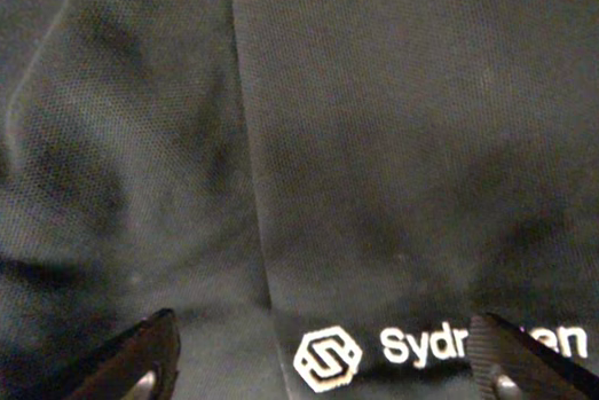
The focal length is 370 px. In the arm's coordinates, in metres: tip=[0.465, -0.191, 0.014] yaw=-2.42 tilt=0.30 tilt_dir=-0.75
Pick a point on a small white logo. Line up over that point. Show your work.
Small white logo: at (329, 353)
Going straight down, the gripper lands at: (333, 302)
Error right in the image ≈ -0.001 m
Error up in the image ≈ -0.015 m
Image right, in the arm's axes = (cos(yaw), sin(yaw)) = (cos(-2.42), sin(-2.42)) = (-0.751, -0.661)
Image up, in the arm's axes = (-sin(yaw), cos(yaw)) = (0.661, -0.751)
Move = error right * image right + error up * image up = -0.001 * (-0.751, -0.661) + (-0.015) * (0.661, -0.751) = (-0.009, 0.012) m
Target = tip + move = (0.465, -0.191) + (-0.009, 0.012) = (0.456, -0.179) m
Length of the move = sqrt((-0.009)^2 + 0.012^2) = 0.015 m
Lined up already (within 0.02 m)? 0.015 < 0.02, so yes
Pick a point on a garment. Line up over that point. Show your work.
Garment: at (291, 163)
Going straight down, the gripper lands at: (333, 302)
Error right in the image ≈ -0.012 m
Error up in the image ≈ 0.041 m
Image right, in the arm's axes = (cos(yaw), sin(yaw)) = (cos(-2.42), sin(-2.42)) = (-0.751, -0.661)
Image up, in the arm's axes = (-sin(yaw), cos(yaw)) = (0.661, -0.751)
Move = error right * image right + error up * image up = -0.012 * (-0.751, -0.661) + 0.041 * (0.661, -0.751) = (0.036, -0.023) m
Target = tip + move = (0.465, -0.191) + (0.036, -0.023) = (0.501, -0.214) m
Length of the move = sqrt(0.036^2 + (-0.023)^2) = 0.043 m
Lined up already (within 0.02 m)? 0.043 >= 0.02, so no
